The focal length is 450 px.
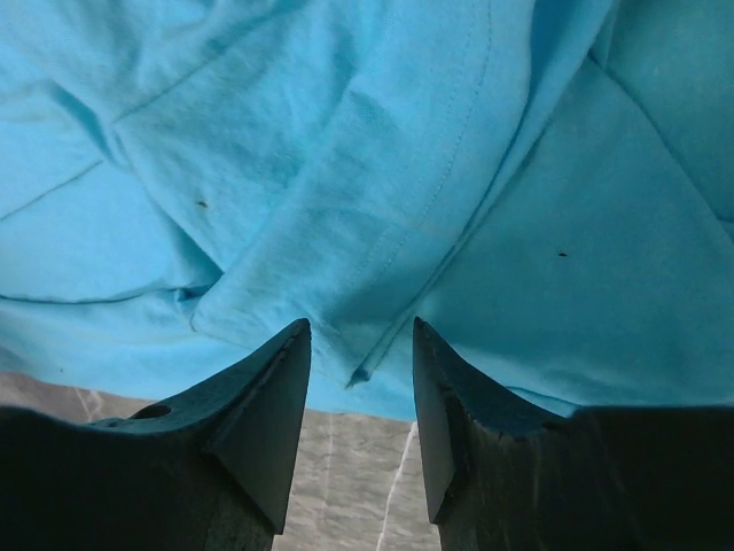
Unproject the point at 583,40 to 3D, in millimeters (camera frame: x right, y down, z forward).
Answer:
(44, -49, 95)

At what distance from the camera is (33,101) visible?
195mm

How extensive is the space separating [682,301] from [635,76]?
64 mm

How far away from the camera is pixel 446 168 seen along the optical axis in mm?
125

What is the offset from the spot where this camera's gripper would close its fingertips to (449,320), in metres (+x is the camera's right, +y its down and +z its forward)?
(0.031, -0.002, 0.010)

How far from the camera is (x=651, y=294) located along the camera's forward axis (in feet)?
0.424

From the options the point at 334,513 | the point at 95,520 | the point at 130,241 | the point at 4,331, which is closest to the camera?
the point at 95,520

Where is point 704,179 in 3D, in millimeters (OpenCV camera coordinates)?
(82, -23, 111)

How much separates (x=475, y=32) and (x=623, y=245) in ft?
0.231

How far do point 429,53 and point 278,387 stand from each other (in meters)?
0.087

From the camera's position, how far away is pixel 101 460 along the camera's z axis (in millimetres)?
44

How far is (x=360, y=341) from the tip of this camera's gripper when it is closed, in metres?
0.016

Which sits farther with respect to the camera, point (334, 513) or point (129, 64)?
point (334, 513)

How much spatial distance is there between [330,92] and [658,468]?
12.8cm

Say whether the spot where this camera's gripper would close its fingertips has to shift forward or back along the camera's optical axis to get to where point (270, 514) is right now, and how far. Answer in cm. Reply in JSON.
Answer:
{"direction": "back", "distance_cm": 5.4}

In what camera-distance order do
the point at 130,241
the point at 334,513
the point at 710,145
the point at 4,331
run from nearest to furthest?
the point at 710,145
the point at 130,241
the point at 334,513
the point at 4,331

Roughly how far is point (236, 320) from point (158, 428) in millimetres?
121

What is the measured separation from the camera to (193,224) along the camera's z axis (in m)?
0.166

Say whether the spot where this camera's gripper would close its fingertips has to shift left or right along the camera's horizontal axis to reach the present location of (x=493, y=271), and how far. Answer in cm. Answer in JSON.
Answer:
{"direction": "right", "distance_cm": 4.4}

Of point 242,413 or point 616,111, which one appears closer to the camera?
point 242,413

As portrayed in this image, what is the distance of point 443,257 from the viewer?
0.470 feet

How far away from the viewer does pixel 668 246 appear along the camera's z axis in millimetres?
120

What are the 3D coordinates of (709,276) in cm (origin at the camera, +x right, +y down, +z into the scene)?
(9.0, 0.1, 12.0)

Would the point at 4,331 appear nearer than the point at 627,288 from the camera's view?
No

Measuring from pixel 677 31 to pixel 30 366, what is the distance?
1.536ft

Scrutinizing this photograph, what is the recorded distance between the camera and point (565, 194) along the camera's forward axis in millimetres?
126

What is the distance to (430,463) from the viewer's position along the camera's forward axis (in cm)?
9.6
